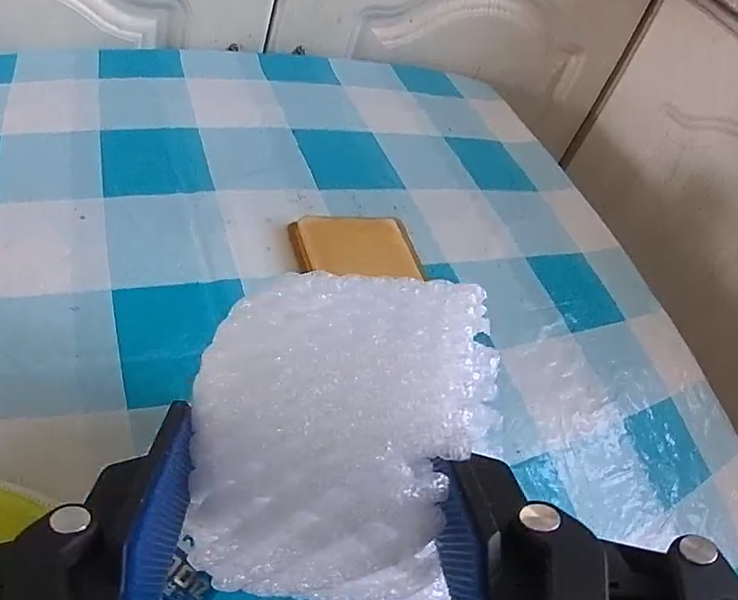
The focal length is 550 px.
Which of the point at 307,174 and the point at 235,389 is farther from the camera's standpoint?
the point at 307,174

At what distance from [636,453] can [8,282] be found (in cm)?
30.9

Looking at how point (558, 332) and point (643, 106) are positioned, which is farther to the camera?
point (643, 106)

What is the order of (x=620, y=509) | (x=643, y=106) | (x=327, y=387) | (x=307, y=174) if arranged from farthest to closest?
(x=643, y=106)
(x=307, y=174)
(x=620, y=509)
(x=327, y=387)

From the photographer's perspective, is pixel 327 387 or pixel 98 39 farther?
pixel 98 39

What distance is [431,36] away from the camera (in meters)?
0.433

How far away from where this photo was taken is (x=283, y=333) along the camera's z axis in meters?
0.113

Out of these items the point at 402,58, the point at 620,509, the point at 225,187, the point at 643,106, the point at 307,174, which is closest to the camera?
the point at 620,509

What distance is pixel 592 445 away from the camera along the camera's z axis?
0.250 metres

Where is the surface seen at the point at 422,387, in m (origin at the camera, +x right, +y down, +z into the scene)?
(0.010, 0.016, 0.099)

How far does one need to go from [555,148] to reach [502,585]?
0.648 m

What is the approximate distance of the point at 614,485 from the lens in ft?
0.786

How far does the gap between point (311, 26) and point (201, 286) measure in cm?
25.6

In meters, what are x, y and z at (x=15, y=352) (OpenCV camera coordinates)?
(-0.133, 0.021, 0.178)

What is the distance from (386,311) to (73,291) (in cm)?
15.2

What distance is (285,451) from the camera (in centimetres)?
9.4

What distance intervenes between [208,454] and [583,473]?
0.652 feet

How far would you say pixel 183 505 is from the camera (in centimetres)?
9.7

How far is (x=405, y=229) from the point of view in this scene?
0.285 m

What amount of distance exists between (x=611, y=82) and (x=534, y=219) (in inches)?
13.60

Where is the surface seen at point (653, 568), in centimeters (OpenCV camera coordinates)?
(4.5, 4.1, 6.9)

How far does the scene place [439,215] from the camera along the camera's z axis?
0.318m

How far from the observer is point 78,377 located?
7.22 inches
